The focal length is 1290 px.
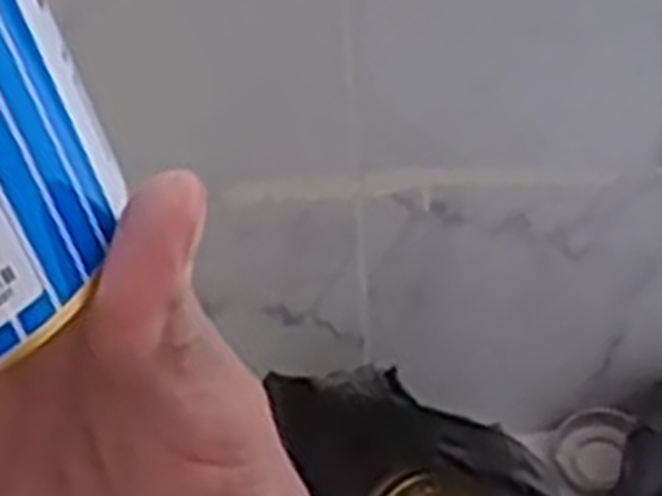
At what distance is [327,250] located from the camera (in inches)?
33.90

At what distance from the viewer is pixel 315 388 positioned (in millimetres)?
858

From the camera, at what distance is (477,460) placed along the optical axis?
78.0cm

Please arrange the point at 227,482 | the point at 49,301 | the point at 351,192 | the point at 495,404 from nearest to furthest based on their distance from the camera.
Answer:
1. the point at 49,301
2. the point at 227,482
3. the point at 351,192
4. the point at 495,404

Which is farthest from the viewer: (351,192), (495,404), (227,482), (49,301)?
(495,404)

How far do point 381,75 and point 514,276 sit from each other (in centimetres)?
18.2

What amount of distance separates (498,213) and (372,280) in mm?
98

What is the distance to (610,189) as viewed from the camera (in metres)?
0.87

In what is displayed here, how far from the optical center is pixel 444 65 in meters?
0.92

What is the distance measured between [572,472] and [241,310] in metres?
0.32

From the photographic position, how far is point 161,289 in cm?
24.8

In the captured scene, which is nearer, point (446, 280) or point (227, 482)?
point (227, 482)

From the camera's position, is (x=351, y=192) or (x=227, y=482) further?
(x=351, y=192)

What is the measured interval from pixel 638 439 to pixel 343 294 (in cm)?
25.2

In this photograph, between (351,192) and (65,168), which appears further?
(351,192)

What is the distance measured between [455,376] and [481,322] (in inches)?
1.98

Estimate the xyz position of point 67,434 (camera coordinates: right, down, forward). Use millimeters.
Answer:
(-61, 43, 305)

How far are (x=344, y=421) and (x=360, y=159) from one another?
7.65 inches

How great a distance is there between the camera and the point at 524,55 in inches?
34.33

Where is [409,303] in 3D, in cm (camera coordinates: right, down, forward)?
(5.5, 3.9, 90.6)

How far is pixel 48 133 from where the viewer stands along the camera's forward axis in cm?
23.9

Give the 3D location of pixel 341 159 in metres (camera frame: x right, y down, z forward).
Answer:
(0.007, -0.054, 0.799)

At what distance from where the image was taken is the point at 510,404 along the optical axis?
3.216 ft
